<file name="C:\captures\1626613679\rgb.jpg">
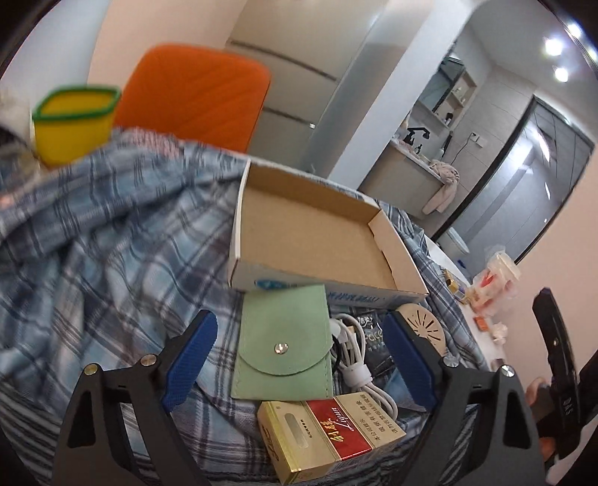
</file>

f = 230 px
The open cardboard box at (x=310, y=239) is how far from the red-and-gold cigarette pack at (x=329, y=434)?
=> 23 centimetres.
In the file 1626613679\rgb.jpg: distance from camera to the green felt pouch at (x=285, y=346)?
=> 15 centimetres.
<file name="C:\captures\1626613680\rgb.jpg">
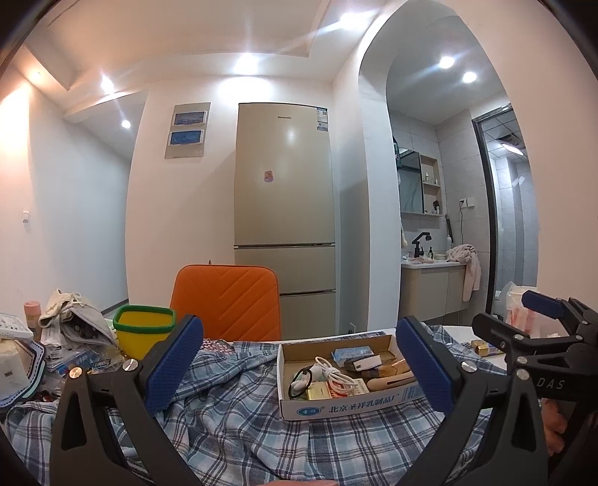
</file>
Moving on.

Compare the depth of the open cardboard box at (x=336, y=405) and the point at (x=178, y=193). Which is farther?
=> The point at (x=178, y=193).
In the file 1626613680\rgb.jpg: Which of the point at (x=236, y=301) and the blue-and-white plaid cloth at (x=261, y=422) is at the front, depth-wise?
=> The blue-and-white plaid cloth at (x=261, y=422).
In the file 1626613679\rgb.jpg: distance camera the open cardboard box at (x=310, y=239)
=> 29 centimetres.
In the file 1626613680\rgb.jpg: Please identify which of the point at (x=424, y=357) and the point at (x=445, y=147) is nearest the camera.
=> The point at (x=424, y=357).
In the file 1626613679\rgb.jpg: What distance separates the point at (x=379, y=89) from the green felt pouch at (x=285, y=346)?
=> 126 centimetres.
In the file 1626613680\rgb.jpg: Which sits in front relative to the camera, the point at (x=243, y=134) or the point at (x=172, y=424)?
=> The point at (x=172, y=424).
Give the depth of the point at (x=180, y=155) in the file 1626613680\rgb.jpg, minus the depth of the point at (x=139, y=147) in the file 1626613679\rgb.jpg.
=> 124 centimetres.
